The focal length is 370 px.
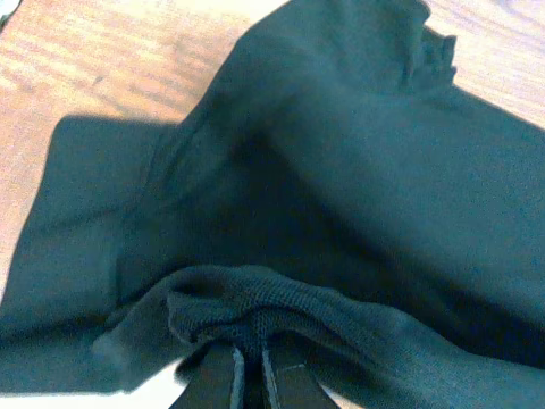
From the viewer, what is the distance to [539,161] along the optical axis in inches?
13.68

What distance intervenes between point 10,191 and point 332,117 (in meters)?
0.23

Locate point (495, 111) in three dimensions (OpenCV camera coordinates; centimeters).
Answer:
(20.7, -8.6, 35.2)

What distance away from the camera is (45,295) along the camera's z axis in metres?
0.21

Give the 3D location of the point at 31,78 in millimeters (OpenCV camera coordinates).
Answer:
(-168, -87, 246)

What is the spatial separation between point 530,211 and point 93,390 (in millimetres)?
363

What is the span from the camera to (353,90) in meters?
0.31

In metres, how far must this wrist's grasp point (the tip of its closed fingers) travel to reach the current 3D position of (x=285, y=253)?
0.17

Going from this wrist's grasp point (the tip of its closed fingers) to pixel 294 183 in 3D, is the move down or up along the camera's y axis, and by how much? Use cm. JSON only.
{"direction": "up", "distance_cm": 4.9}

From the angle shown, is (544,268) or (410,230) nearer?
(410,230)

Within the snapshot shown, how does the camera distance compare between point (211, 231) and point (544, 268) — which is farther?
point (544, 268)

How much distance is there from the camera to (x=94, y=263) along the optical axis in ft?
0.74

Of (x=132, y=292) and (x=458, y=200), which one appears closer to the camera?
(x=132, y=292)

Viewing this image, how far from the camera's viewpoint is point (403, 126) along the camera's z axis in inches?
12.52

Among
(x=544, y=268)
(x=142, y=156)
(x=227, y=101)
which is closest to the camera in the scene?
(x=142, y=156)

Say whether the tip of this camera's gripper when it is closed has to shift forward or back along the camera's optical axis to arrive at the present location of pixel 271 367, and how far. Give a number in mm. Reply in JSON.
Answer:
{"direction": "back", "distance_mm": 27}

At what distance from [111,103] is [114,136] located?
26 millimetres

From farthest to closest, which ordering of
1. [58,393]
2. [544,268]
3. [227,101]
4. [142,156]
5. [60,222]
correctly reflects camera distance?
1. [544,268]
2. [227,101]
3. [142,156]
4. [60,222]
5. [58,393]

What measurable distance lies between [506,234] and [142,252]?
11.45 inches

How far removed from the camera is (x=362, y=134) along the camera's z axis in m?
0.30

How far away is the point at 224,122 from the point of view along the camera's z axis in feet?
0.89

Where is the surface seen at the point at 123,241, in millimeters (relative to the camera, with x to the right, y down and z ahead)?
(-97, 24, 233)

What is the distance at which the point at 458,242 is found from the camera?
11.74 inches

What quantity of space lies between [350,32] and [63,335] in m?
0.32

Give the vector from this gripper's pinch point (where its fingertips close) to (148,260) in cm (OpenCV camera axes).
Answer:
(-7.5, 0.2, 13.9)

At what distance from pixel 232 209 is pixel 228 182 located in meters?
0.02

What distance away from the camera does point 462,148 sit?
33.0 cm
